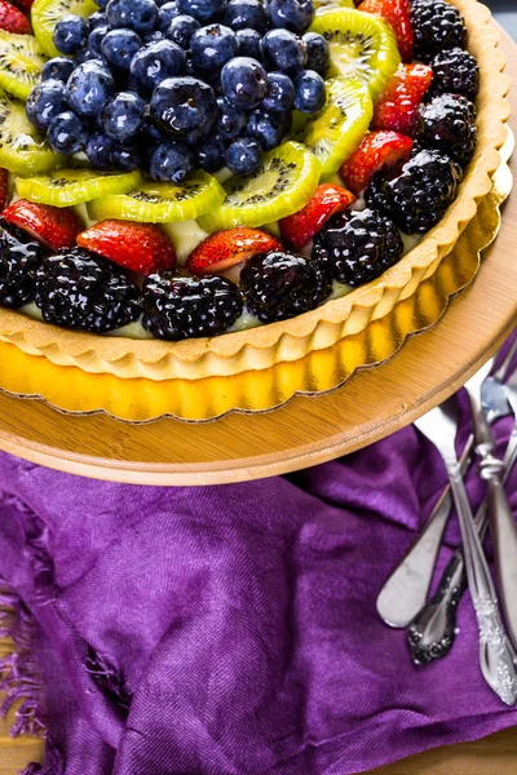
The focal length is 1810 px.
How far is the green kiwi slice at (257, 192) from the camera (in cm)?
57.3
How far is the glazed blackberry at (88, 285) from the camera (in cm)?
55.7
